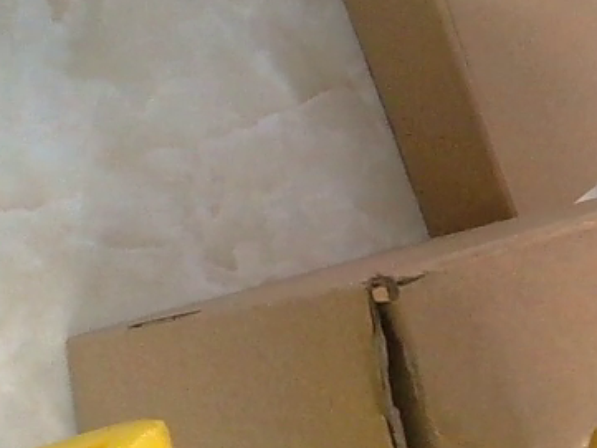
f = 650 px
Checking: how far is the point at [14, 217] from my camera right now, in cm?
20.6 cm

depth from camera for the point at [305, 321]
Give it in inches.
4.5 in

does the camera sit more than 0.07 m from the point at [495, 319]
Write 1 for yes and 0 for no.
1

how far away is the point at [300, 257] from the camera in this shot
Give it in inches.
10.3 in

